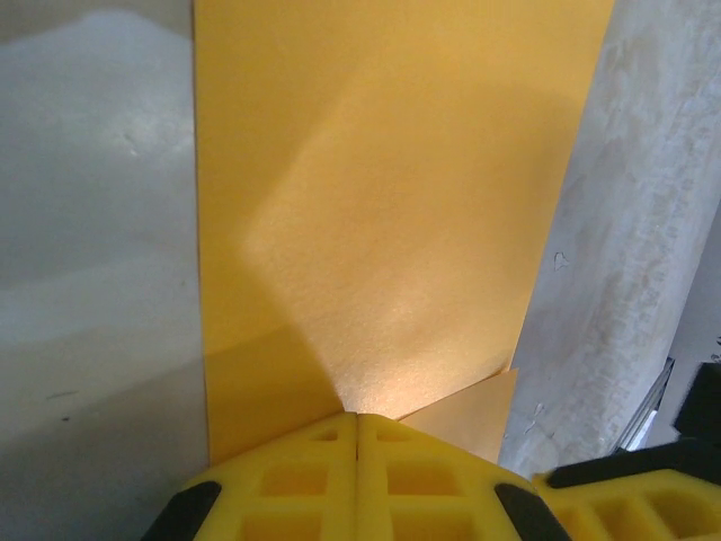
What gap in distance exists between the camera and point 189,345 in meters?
0.062

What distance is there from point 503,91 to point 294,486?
3.60 inches

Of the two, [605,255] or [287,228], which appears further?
[605,255]

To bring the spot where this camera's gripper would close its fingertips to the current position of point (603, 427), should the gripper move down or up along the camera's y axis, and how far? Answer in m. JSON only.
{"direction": "down", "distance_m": 0.082}

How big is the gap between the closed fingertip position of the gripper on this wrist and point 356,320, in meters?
0.027

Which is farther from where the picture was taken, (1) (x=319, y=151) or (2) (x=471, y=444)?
(2) (x=471, y=444)

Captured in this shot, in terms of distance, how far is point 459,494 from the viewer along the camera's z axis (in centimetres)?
6.4

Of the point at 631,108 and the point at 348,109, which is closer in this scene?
the point at 348,109

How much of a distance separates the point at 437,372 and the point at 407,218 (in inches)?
1.84

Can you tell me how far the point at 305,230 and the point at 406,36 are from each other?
0.037 metres

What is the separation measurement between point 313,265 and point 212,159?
0.081 ft

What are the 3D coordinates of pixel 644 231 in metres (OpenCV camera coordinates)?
(0.164, -0.024, 0.247)

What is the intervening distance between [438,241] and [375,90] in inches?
1.49

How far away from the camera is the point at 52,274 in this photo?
47 mm

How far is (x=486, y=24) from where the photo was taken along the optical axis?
8.8cm

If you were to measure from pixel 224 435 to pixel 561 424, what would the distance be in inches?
8.46

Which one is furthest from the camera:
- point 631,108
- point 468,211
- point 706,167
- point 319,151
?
point 706,167

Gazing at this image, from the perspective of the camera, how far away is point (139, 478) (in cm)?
6.2

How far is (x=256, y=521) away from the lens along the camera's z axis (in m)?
0.059

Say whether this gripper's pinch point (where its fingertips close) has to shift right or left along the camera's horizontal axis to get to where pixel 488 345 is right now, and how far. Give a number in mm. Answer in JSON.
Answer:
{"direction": "right", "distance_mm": 40}

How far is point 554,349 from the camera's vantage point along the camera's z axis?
185mm

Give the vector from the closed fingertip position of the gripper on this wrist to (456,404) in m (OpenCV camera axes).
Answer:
(0.029, 0.003, 0.035)

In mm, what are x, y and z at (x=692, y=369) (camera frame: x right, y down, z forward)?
(437, 122, 565)

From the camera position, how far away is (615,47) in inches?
5.56

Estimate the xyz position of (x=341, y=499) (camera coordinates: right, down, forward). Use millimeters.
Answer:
(-2, 31, 60)

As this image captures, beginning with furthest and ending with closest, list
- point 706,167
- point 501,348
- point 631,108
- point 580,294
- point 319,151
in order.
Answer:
point 706,167, point 580,294, point 631,108, point 501,348, point 319,151

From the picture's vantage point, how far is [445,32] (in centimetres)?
8.0
